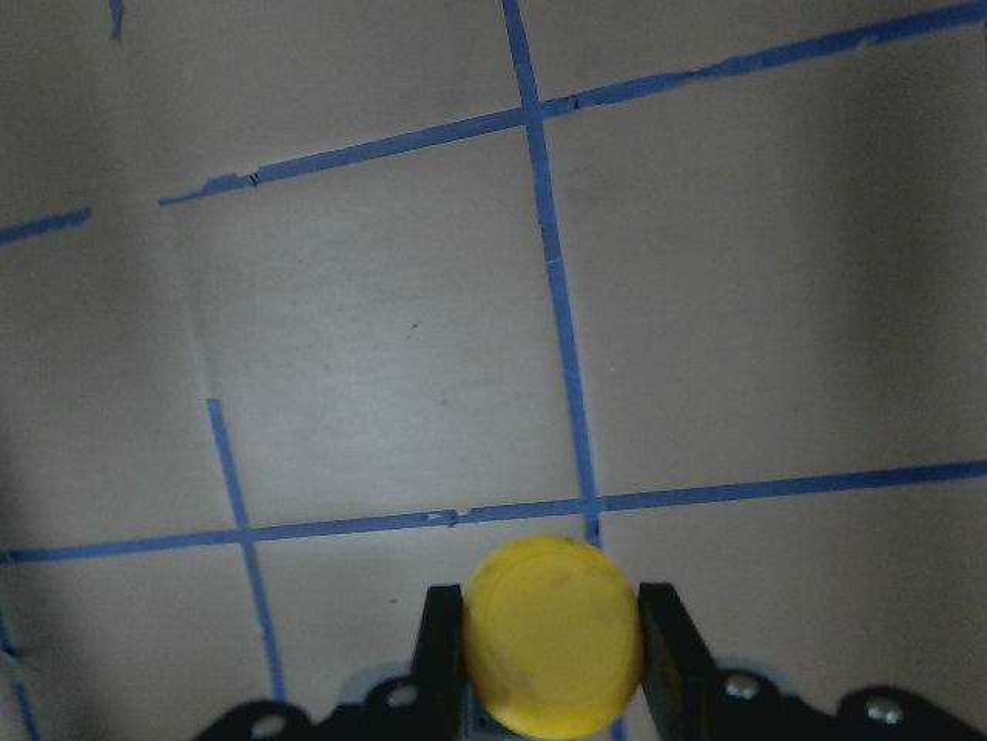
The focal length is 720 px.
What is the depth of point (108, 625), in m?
0.556
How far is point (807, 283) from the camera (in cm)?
40.2
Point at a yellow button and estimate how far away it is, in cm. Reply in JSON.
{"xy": [552, 649], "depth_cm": 13.5}
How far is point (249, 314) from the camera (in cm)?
47.5
